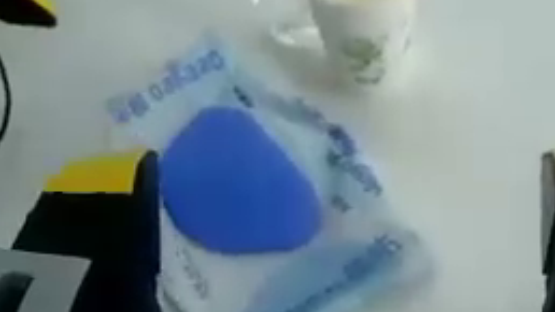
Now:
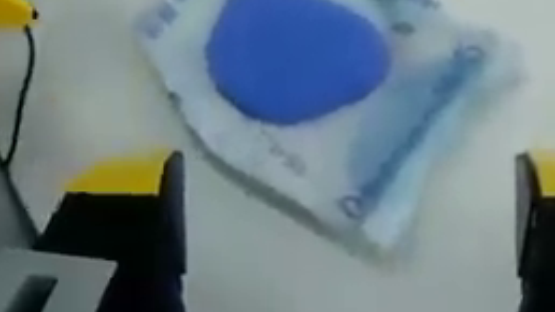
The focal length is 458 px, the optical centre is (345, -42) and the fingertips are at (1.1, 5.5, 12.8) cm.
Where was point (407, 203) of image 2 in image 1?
out of view
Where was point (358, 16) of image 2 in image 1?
[303, 176]
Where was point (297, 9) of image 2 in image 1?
[253, 150]
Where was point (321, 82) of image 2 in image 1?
[250, 224]
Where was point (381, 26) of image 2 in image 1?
[321, 194]
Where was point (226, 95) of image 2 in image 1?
[166, 203]
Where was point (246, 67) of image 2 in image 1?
[190, 185]
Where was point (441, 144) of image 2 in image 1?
out of view
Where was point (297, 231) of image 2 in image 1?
out of view
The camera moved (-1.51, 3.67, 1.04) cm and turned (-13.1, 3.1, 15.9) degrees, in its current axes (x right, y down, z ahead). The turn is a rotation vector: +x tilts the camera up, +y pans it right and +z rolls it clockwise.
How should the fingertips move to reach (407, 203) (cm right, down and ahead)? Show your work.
Match in image 1: out of view, so can't triangulate
Depth ≈ 14.7 cm
Right of the camera ≈ 2.2 cm
Down from the camera ≈ 8.8 cm
Offset = (right, down, depth) − fingertips = (2.2, 8.8, 14.7) − (1.1, 5.5, 12.8) = (1.1, 3.3, 1.9) cm
If I closed now, would that point be between the fingertips? no
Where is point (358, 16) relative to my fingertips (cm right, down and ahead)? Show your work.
Match in image 1: (303, 176)
Lens distortion: too large to triangulate
Depth ≈ 23.0 cm
Right of the camera = (x − centre x) × depth ÷ focal length = (358 − 345) × 23.0 ÷ 458 = 0.7 cm
Down from the camera = (y − centre y) × depth ÷ focal length = (16 − (-42)) × 23.0 ÷ 458 = 2.9 cm
Offset = (right, down, depth) − fingertips = (0.7, 2.9, 23.0) − (1.1, 5.5, 12.8) = (-0.4, -2.6, 10.2) cm
If I closed now, would that point be between the fingertips? no
